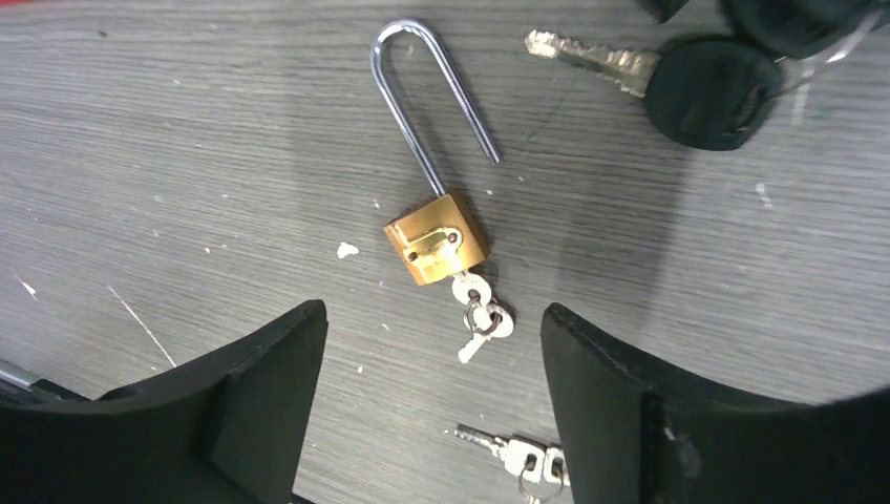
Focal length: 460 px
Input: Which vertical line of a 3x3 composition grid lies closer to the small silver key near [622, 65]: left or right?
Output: right
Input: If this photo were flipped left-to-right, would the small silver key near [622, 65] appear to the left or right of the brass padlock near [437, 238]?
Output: left
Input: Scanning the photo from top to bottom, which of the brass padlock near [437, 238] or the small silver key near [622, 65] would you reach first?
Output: the small silver key
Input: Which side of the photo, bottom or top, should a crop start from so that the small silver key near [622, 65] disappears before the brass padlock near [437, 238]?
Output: top
